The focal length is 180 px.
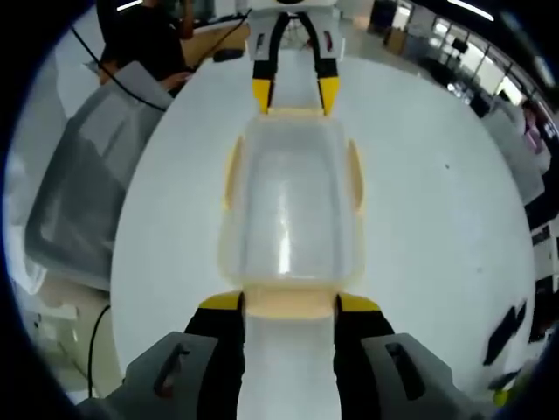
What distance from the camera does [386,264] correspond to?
0.19 metres

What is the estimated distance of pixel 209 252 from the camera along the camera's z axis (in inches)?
7.57

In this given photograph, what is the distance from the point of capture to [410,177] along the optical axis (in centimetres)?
23.5

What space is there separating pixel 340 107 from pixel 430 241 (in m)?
0.27

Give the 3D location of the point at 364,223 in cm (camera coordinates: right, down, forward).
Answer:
(9.2, 1.2, 20.6)

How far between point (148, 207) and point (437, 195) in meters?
0.44

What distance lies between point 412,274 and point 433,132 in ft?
1.08

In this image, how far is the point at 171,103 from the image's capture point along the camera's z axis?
0.32m

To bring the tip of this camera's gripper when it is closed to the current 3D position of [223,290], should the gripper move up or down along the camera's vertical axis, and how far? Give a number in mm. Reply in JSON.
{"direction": "down", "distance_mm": 27}

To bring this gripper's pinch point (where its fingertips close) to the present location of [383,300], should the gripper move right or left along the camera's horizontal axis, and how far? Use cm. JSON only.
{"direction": "right", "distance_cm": 9.6}

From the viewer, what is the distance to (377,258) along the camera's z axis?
0.623ft

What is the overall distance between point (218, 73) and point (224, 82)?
0.277 ft

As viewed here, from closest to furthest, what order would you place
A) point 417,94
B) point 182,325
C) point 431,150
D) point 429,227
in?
1. point 182,325
2. point 429,227
3. point 431,150
4. point 417,94

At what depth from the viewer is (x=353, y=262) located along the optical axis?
0.19 meters

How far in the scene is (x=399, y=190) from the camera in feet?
0.74

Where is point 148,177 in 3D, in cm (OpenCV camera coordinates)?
(-22.4, -5.8, 23.4)

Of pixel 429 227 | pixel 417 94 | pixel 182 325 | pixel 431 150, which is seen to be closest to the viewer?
pixel 182 325

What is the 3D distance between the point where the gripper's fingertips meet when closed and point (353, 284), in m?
0.08

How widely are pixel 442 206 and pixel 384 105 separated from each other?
0.792 feet

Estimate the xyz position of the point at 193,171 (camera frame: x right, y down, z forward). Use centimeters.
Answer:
(-13.3, -6.0, 23.5)

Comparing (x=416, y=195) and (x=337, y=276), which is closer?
(x=337, y=276)

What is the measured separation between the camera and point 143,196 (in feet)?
0.72

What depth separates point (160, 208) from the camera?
212 millimetres

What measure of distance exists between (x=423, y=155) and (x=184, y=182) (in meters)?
0.39

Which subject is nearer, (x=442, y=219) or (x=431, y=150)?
(x=442, y=219)

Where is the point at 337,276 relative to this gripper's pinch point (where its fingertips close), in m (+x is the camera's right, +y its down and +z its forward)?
(0.042, 0.010, 0.053)
